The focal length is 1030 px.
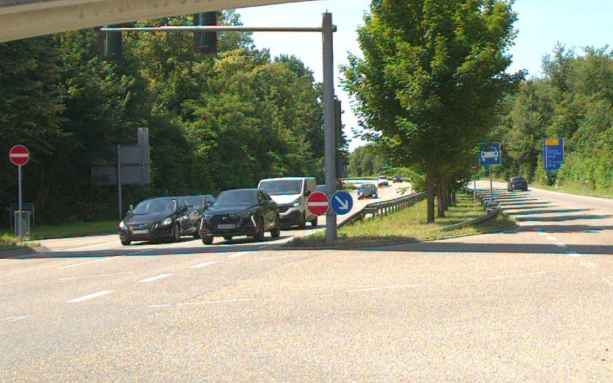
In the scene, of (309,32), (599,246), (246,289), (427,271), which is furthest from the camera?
(309,32)

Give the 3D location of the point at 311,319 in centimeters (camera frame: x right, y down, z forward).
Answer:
(7, 140, 1187)

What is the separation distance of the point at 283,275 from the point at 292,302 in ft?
13.5

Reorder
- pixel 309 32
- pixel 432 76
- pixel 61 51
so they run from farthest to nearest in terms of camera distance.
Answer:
pixel 61 51 > pixel 432 76 > pixel 309 32

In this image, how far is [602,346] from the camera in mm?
9594

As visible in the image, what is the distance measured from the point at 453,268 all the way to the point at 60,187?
42.4 m

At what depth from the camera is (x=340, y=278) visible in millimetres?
17078

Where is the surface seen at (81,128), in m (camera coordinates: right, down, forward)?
(-11.94, -3.20, 56.29)

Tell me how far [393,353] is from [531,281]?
7.07m

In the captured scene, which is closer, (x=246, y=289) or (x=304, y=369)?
(x=304, y=369)

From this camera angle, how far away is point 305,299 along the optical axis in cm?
1411

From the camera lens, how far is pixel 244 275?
59.2ft

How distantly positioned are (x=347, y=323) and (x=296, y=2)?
590 inches

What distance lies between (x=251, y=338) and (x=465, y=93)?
2301 cm

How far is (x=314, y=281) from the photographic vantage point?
54.3ft

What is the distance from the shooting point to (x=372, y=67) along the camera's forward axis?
33310mm

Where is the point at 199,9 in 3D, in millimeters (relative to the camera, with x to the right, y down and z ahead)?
(-2640, -4292, 25818)

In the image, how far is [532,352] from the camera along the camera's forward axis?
9421 millimetres

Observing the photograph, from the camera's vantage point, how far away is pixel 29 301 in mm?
15401

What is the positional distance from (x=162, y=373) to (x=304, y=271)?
9822 mm

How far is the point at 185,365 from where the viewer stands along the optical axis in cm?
908

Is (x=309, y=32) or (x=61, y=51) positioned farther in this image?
(x=61, y=51)

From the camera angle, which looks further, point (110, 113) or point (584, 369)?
point (110, 113)
